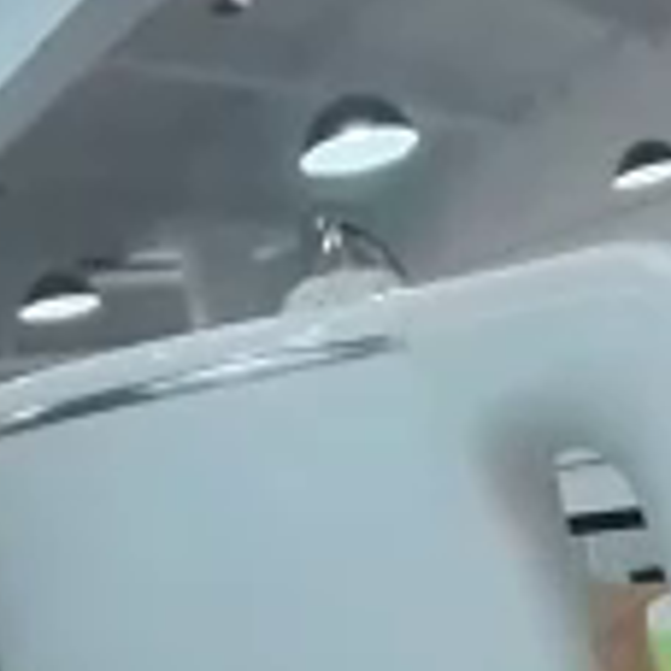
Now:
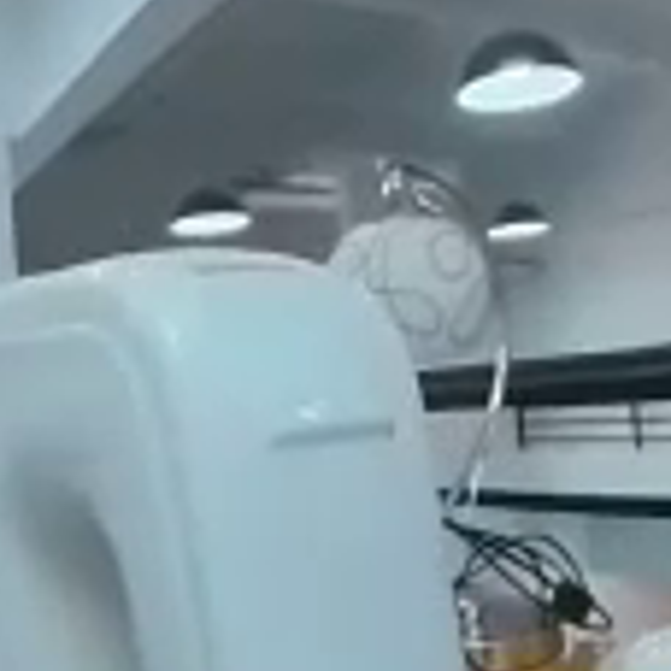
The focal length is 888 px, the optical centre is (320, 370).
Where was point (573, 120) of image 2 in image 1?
[409, 177]
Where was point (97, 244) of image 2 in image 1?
out of view
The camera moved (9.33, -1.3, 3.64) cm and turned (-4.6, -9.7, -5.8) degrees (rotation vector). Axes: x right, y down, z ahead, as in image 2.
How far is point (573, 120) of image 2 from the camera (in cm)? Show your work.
Same point in image 1: (409, 177)
Lens distortion: too large to triangulate
Depth ≈ 776.9 cm
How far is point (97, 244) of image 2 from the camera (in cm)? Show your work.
Same point in image 1: out of view, so can't triangulate
Depth ≈ 599.4 cm
